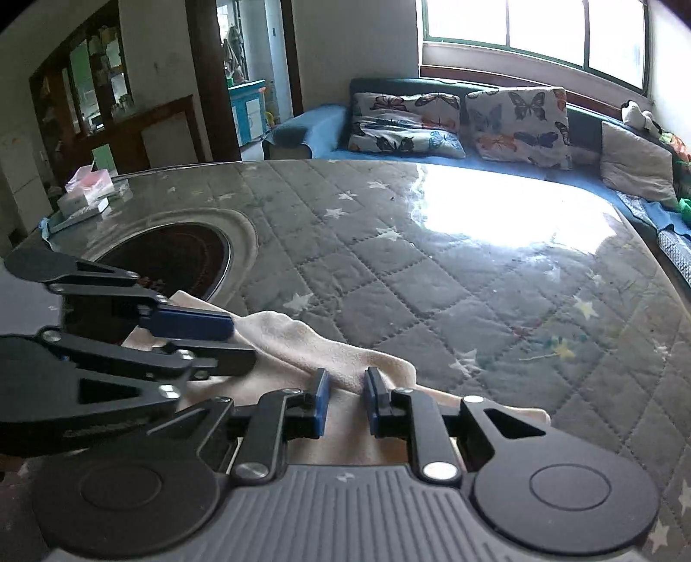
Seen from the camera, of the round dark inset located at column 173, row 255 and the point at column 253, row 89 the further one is the point at column 253, row 89.
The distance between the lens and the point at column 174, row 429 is 0.2ft.
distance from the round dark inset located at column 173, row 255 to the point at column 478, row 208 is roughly 1.2ft
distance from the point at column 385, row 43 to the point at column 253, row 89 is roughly 6.0ft
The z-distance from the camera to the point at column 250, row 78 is 10.8ft.
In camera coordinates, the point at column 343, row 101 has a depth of 5.9ft.
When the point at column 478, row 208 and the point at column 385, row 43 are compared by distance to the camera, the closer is the point at column 478, row 208.
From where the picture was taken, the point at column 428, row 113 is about 4.9ft away.
